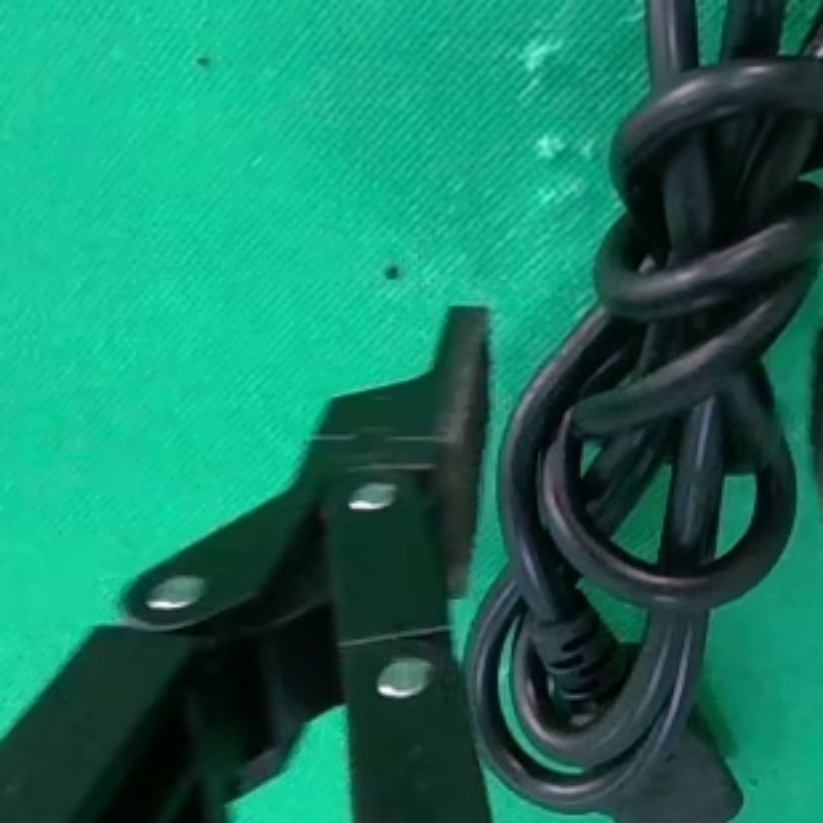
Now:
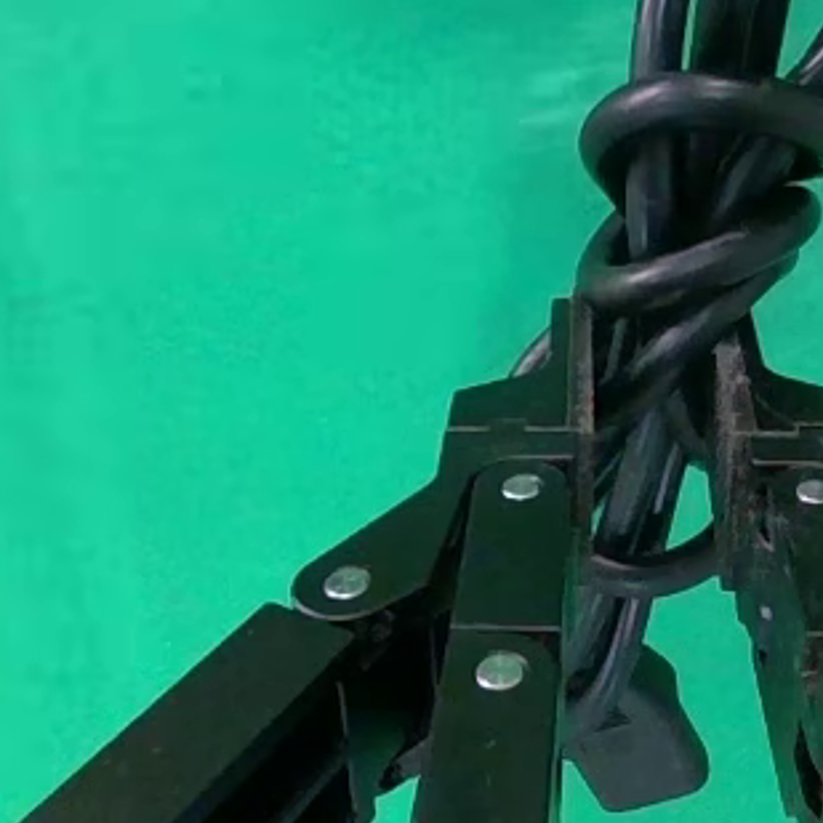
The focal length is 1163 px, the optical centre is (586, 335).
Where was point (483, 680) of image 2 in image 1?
on the gripper
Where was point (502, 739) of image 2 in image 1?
on the gripper
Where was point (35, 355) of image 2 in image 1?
out of view
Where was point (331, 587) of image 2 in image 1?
on the gripper
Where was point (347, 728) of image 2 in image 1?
on the gripper
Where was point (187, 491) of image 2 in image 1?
out of view
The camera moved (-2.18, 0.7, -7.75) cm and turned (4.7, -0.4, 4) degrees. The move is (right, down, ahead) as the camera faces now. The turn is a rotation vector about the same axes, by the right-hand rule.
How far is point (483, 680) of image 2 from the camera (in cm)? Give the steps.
Match in image 1: it moves with the camera, so can't triangulate
Estimated depth ≈ 9.4 cm
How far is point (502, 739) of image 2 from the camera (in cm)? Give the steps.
Match in image 1: it moves with the camera, so can't triangulate
Estimated depth ≈ 8.8 cm
